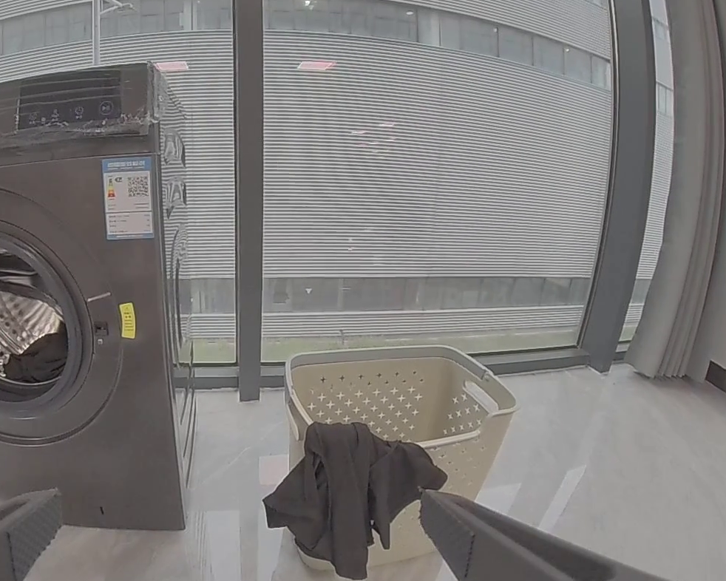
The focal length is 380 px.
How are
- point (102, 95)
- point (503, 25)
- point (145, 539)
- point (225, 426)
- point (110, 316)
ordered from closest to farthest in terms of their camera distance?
point (102, 95), point (110, 316), point (145, 539), point (225, 426), point (503, 25)

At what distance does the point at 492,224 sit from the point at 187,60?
1114 millimetres

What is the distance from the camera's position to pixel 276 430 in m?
1.026

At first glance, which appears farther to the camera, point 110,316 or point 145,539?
point 145,539

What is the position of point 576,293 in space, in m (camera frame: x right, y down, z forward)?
(0.925, 0.010, 1.652)

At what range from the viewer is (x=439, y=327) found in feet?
4.764

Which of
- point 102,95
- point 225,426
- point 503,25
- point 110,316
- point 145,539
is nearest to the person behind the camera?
point 102,95

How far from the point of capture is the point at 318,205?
45.25 inches

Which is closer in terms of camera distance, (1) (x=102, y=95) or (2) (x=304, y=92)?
(1) (x=102, y=95)

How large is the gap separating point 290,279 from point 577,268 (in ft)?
3.942

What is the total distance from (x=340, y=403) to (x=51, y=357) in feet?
1.978

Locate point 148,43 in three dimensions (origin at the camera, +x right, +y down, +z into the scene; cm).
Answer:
(-54.9, -71.8, 85.6)

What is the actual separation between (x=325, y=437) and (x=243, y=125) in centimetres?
79.1

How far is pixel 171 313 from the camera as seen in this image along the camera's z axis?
20.66 inches

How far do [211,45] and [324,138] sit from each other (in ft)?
1.397

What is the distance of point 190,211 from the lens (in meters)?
1.012

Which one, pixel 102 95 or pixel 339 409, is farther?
pixel 339 409

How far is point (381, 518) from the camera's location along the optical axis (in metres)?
0.516

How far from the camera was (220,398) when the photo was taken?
111.8 cm

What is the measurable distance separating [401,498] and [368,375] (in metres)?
0.279

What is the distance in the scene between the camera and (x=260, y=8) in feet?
2.763

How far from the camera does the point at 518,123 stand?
51.52 inches

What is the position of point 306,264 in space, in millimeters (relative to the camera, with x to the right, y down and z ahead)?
(-172, -80, 1193)
